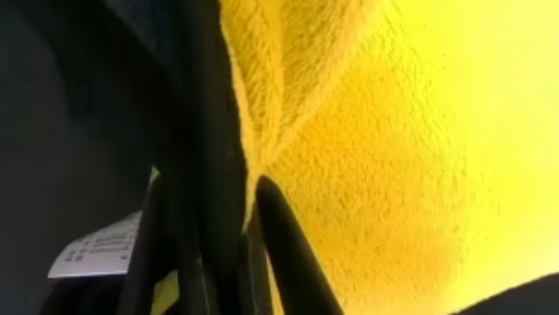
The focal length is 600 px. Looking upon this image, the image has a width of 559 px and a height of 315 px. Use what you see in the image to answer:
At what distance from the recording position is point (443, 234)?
166 mm

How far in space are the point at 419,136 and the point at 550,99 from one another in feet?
0.118

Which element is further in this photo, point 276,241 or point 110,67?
point 110,67

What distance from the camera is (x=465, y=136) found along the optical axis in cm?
16.8

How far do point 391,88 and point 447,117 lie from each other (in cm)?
1.8

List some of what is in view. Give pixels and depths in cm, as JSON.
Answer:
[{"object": "yellow towel", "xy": [463, 117], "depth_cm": 16.7}]

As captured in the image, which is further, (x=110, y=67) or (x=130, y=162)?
(x=130, y=162)

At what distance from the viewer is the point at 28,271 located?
165 mm

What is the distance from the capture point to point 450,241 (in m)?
0.167

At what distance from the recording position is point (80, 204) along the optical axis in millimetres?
164

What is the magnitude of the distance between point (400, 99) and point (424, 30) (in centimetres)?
1.7

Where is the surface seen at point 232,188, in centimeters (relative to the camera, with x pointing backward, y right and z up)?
(-10.1, -0.8, -0.5)

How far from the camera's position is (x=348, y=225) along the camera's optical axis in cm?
15.8

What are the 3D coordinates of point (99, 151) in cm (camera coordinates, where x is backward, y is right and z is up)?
(-16.1, -5.0, 0.2)

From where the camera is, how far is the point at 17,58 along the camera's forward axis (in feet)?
0.474

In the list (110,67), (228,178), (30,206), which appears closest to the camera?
(228,178)

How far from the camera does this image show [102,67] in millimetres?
150
